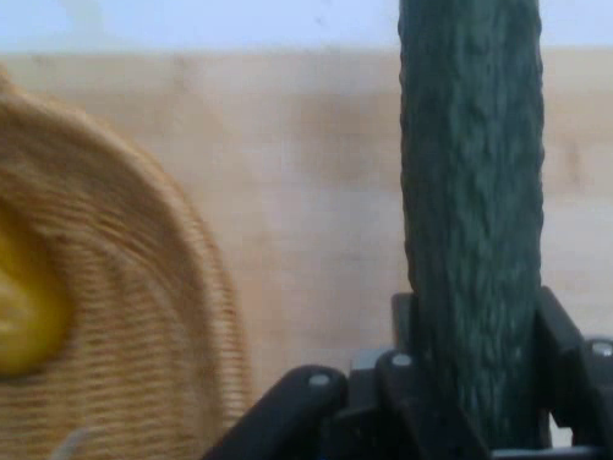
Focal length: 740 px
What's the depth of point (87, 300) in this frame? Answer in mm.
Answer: 345 millimetres
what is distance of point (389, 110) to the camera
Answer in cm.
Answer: 34.2 centimetres
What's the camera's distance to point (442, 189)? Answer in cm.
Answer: 15.1 centimetres
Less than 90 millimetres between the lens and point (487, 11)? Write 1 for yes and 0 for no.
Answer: 0
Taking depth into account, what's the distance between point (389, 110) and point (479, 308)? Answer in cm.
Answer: 20.4 centimetres
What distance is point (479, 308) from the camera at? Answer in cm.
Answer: 15.1 centimetres
